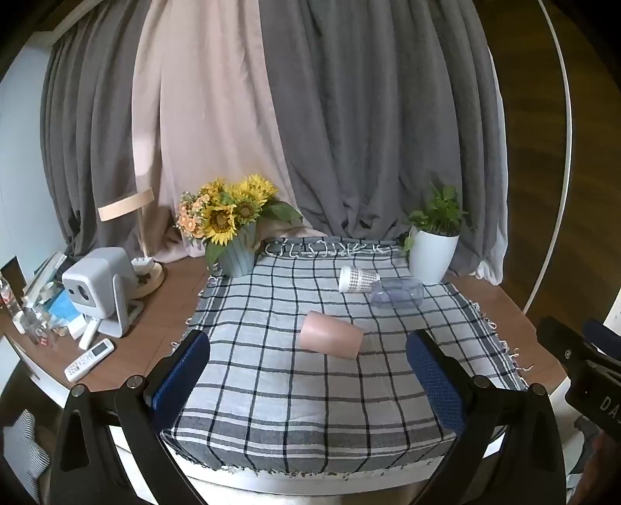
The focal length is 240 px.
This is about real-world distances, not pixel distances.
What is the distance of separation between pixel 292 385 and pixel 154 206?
0.73 metres

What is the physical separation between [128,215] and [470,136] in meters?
1.17

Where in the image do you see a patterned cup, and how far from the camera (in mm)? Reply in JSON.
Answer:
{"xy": [357, 279], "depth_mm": 552}

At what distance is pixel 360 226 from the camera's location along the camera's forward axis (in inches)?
29.52

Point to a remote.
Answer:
(89, 359)

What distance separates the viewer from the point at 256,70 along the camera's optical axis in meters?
0.52

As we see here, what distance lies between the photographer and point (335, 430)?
285 mm

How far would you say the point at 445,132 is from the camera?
1.635 feet

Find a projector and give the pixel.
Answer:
(99,289)

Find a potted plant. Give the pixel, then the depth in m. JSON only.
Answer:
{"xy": [433, 253], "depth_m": 0.556}

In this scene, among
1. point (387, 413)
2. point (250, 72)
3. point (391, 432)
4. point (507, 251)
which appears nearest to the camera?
point (391, 432)

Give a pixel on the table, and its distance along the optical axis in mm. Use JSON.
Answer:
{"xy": [163, 311], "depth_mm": 523}

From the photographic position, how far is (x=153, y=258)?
733 millimetres

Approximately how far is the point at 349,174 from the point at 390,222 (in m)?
0.20

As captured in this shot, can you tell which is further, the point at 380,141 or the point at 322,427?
the point at 380,141

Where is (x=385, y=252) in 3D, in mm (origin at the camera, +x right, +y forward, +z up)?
(254, 747, 35)

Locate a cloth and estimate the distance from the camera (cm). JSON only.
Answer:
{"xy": [311, 389], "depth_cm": 35.4}

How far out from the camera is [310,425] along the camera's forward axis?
0.967 feet

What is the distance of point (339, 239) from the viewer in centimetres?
76.2

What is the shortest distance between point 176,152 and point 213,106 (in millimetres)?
174

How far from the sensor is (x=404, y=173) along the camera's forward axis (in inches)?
25.27

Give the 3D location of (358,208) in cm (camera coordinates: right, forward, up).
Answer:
(15.4, 70.6, 16.7)

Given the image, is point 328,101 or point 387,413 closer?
point 387,413
